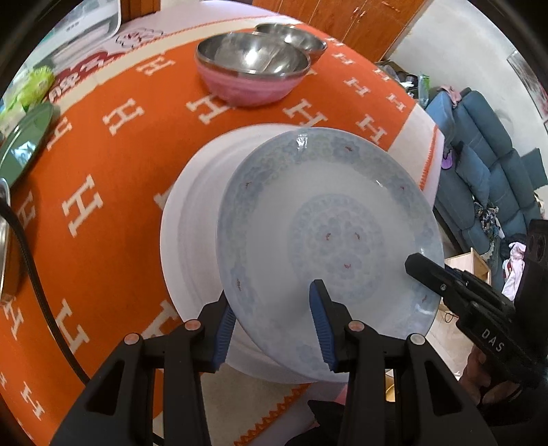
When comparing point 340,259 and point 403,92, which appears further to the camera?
point 403,92

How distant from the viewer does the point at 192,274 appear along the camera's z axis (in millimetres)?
134

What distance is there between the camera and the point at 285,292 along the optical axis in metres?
0.125

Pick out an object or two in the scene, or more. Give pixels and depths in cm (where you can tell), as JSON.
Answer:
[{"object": "pink bowl", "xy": [252, 74], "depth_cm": 14.0}, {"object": "white plate", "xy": [192, 226], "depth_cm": 14.4}, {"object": "blue plate", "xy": [329, 247], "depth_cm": 14.2}, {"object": "green plate", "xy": [24, 141]}]

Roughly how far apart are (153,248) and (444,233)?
1.782 metres

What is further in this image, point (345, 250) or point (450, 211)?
point (450, 211)

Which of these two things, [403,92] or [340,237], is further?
[403,92]

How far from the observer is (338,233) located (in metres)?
0.147

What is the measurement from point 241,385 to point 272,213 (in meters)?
0.133

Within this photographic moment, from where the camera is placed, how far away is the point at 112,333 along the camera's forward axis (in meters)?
0.117

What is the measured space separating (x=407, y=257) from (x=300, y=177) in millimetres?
106

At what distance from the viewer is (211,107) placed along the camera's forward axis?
19.7 cm

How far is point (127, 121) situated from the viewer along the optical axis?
168 mm

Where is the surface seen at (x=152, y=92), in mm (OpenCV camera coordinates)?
(-148, -173, 186)

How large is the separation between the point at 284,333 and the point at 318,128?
0.468 feet

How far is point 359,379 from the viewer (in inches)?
1.98

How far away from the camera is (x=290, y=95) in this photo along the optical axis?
0.232 metres

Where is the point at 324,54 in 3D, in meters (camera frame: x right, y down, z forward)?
(0.107, -0.364, 0.307)
